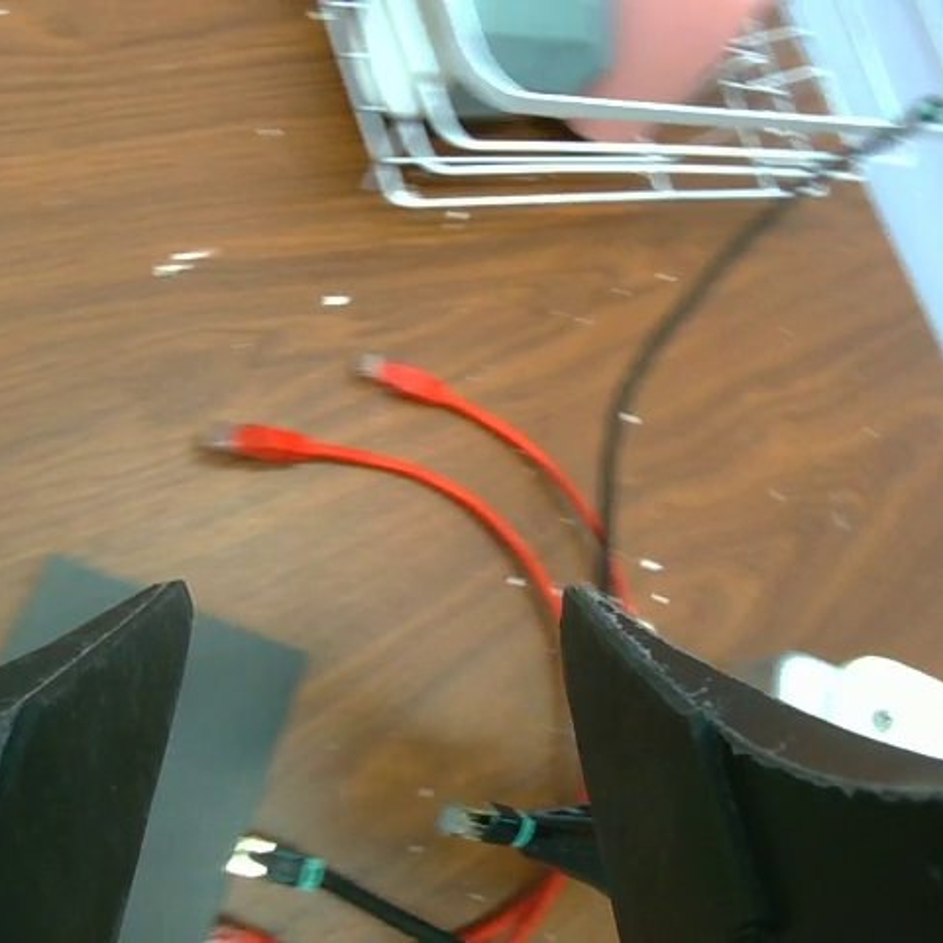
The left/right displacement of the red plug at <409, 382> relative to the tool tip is 0.3 in right.
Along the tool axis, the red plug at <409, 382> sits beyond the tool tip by 7.6 in.
